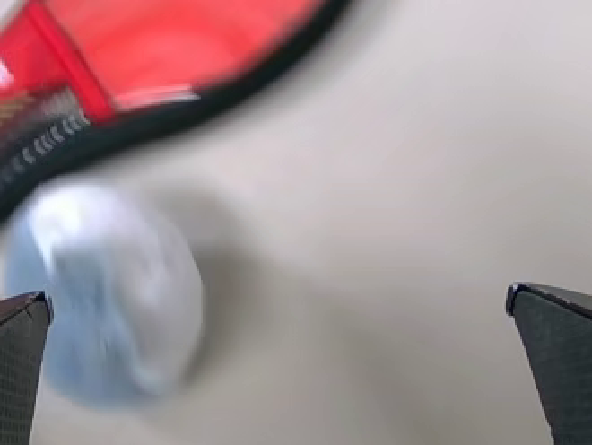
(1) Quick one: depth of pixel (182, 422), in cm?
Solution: Around 23.5cm.
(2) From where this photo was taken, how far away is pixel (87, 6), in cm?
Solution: Around 35.7cm.
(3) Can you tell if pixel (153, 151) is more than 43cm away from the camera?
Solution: No.
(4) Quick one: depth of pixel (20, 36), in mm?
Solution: Around 356mm.
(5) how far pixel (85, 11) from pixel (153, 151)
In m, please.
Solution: Around 0.102m.
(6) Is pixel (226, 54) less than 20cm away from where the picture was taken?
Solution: No.
